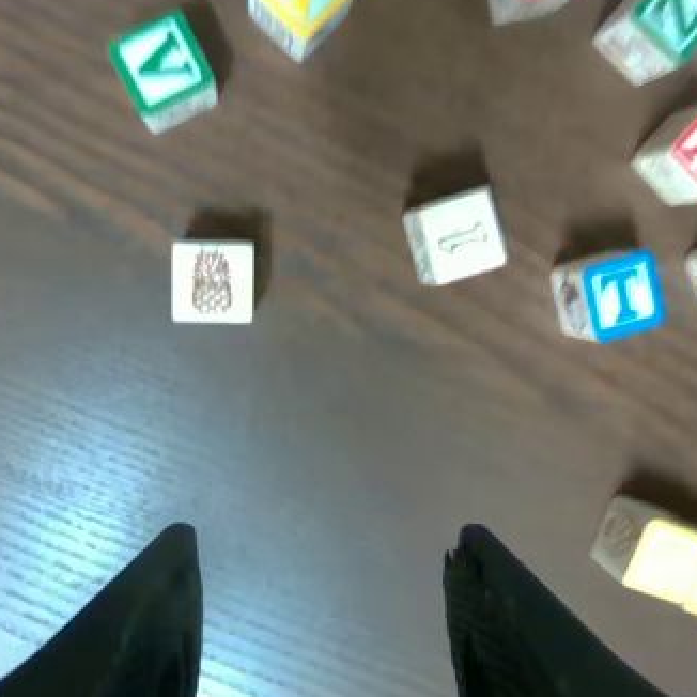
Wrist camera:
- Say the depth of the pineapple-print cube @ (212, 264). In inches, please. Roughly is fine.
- 10 inches from the camera.
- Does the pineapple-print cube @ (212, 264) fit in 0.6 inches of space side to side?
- no
